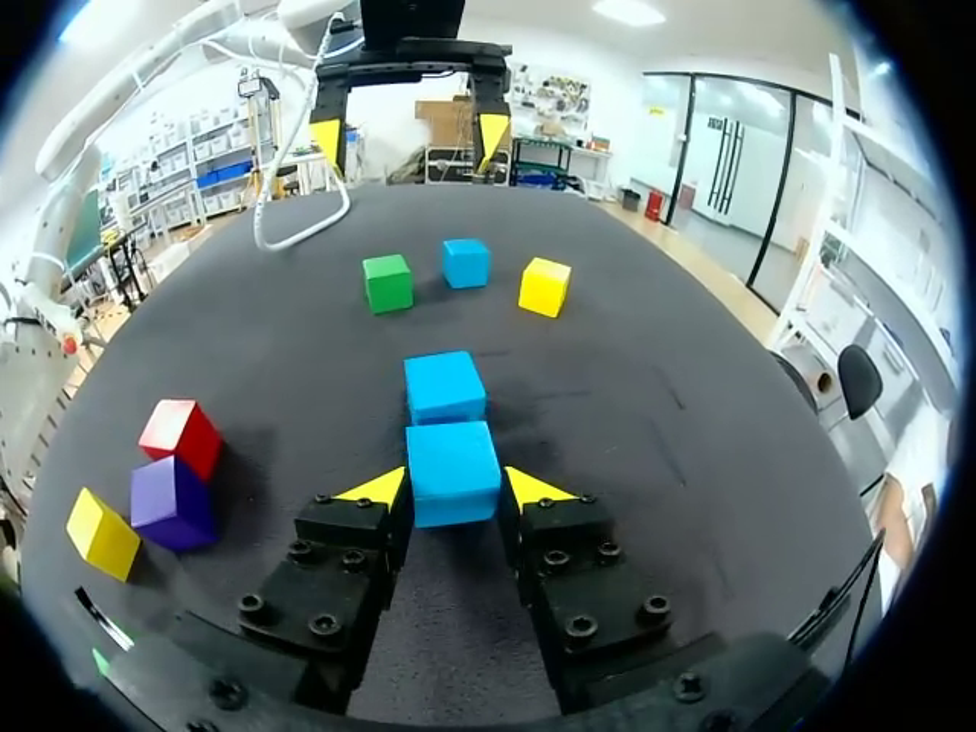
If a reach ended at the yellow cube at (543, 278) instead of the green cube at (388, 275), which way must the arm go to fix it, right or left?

left

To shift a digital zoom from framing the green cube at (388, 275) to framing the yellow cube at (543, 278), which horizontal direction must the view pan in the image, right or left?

right

